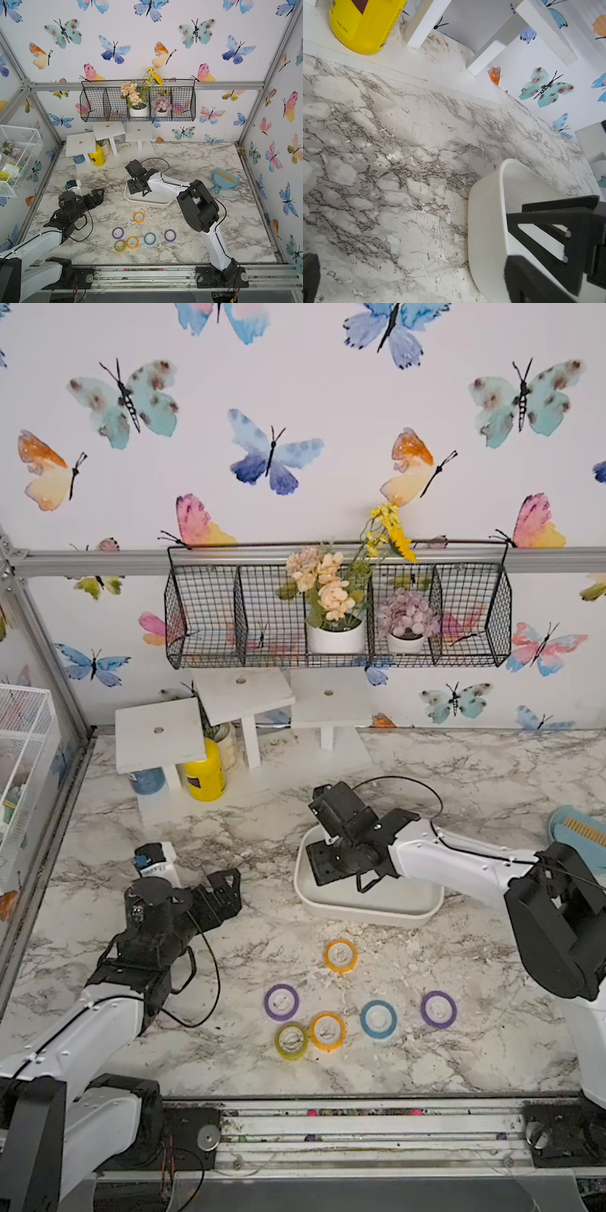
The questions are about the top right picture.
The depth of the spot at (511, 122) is 19.8 in.
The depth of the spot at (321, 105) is 7.3 in.
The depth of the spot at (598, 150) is 7.6 in.
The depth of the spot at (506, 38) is 15.0 in.
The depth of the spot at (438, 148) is 11.4 in.
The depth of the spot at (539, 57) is 21.2 in.
